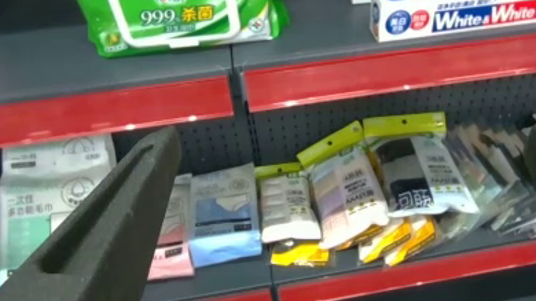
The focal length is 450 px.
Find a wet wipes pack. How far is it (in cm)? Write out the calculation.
Position in the image: (226, 239)
Edge pixels: (192, 218), (257, 212)
Apparent span = sqrt((257 - 192)^2 + (218 - 212)^2) = 65 px
True span ≈ 10.9 cm
Distance = focal length * true span / apparent span = 450 * 10.9 / 65 = 75.5 cm
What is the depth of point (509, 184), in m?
0.766
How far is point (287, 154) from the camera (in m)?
0.888
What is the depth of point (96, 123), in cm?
43.3
